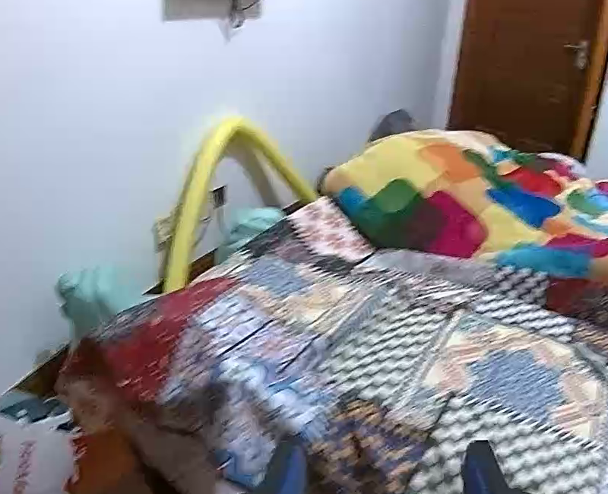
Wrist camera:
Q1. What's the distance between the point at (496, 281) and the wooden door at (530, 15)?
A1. about 2.442 m

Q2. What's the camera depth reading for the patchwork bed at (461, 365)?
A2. about 0.530 m

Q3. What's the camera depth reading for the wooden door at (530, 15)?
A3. about 2.386 m

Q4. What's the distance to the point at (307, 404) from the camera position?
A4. about 0.458 m

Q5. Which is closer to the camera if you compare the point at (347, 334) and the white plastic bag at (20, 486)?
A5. the point at (347, 334)

